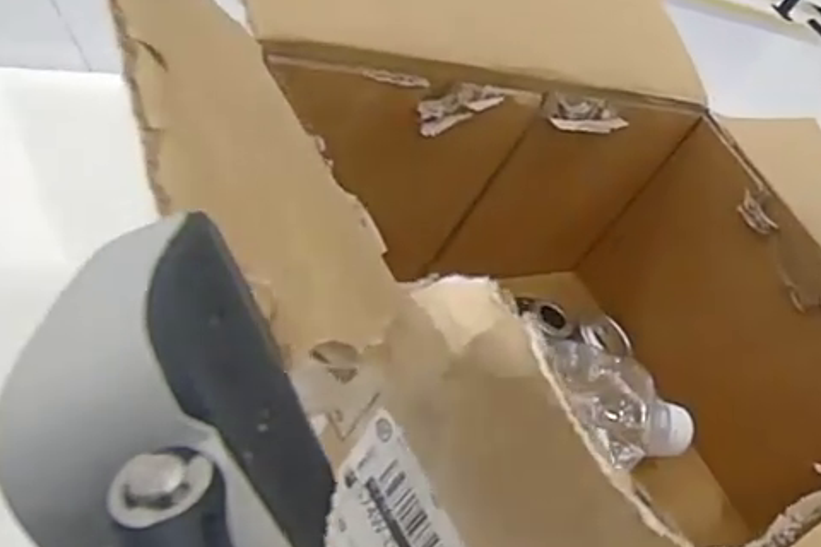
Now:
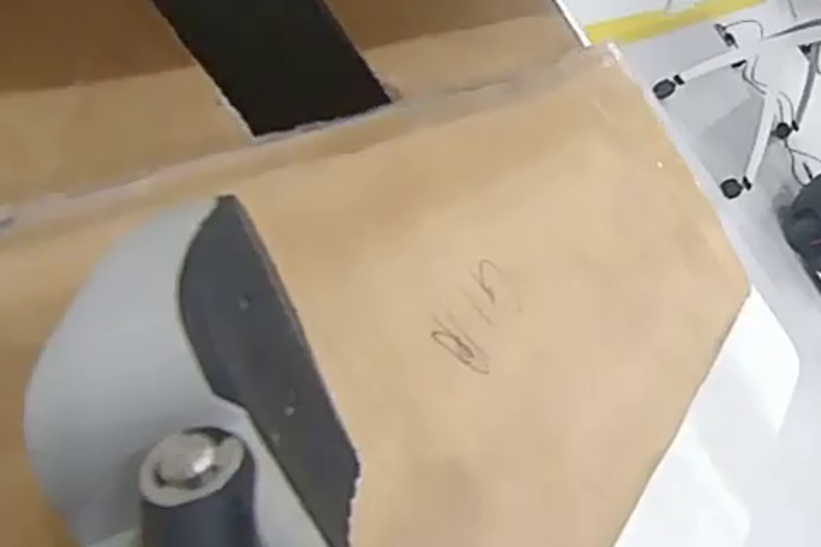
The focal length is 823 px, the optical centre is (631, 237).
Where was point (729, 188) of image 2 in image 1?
out of view
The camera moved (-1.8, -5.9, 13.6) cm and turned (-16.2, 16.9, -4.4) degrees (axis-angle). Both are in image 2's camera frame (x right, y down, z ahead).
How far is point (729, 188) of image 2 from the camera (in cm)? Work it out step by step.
Same point in image 1: out of view, so can't triangulate
Depth by eye ≈ 278.0 cm
